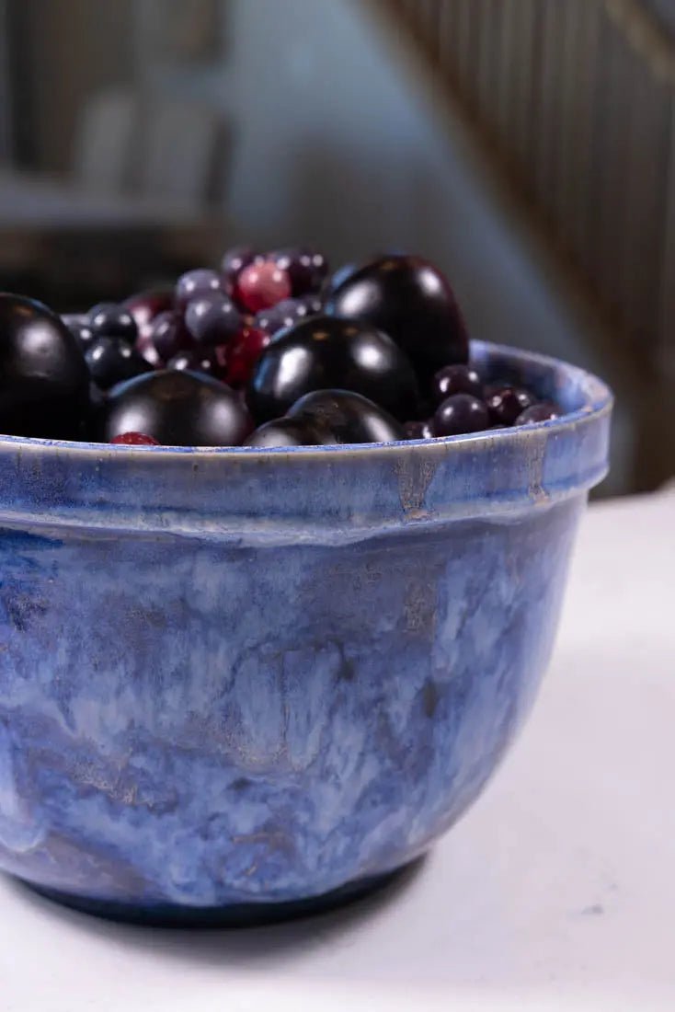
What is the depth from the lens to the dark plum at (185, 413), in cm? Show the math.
Edges: (103, 408), (248, 414)
Real span across the line of sight ≈ 4.0 cm
Apparent span = √((248 - 103)² + (414 - 408)²) = 145 px
Focal length ≈ 2480 px
Depth = focal length × real span / apparent span = 2480 × 4.0 / 145 = 68.4 cm
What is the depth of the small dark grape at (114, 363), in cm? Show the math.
Edges: (90, 377), (141, 354)
Real span across the line of sight ≈ 1.7 cm
Apparent span = √((141 - 90)² + (377 - 354)²) = 56 px
Depth = focal length × real span / apparent span = 2480 × 1.7 / 56 = 75.3 cm
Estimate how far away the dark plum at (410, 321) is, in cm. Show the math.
Edges: (347, 275), (468, 362)
Real span across the line of sight ≈ 4.6 cm
Apparent span = √((468 - 347)² + (362 - 275)²) = 149 px
Depth = focal length × real span / apparent span = 2480 × 4.6 / 149 = 76.6 cm
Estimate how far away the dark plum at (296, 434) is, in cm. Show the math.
Edges: (247, 444), (335, 439)
Real span across the line of sight ≈ 2.4 cm
Apparent span = √((335 - 247)² + (444 - 439)²) = 88 px
Depth = focal length × real span / apparent span = 2480 × 2.4 / 88 = 67.6 cm
